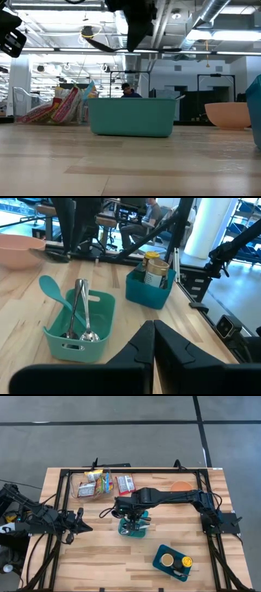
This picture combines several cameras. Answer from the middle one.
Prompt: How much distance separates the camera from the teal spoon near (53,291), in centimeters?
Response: About 37 centimeters.

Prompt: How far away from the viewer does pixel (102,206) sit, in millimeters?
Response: About 247 millimeters.

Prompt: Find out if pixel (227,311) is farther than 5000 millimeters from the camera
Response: No.

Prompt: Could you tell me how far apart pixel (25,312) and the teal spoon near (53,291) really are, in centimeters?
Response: About 8 centimeters.

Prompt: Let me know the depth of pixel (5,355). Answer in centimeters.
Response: About 28 centimeters.

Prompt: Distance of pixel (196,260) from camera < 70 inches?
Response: No.

